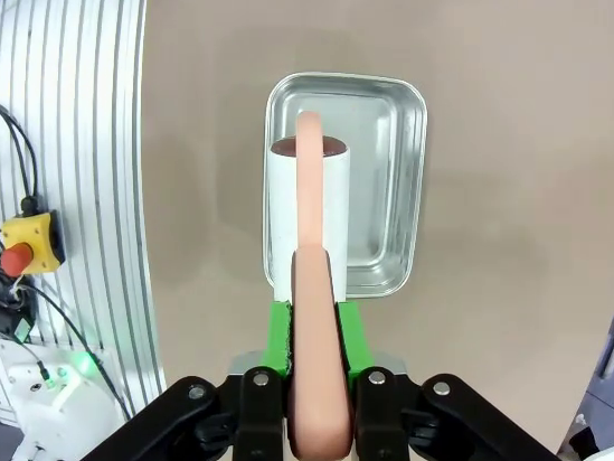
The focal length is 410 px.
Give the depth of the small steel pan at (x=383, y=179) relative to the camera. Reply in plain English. It's roughly 36.9 cm from the lens.
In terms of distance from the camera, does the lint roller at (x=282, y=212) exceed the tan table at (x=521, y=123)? nope
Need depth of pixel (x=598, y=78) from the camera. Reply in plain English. It's about 35.7 cm away.
